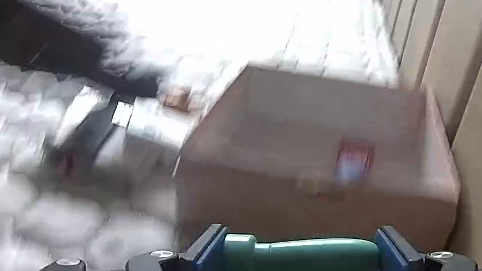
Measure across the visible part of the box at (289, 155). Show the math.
Physical size ≈ 20.1 cm
Opposite edges: (180, 150), (454, 163)
Apparent size = sqrt((454 - 180)^2 + (163 - 150)^2) = 274 px
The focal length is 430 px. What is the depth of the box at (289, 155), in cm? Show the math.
Depth = focal length * physical size / apparent size = 430 * 20.1 / 274 = 31.5 cm
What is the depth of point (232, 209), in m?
0.31
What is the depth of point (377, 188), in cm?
28.1
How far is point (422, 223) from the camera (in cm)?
28.9
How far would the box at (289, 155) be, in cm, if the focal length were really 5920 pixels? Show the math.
Depth = focal length * physical size / apparent size = 5920 * 20.1 / 274 = 434.3 cm
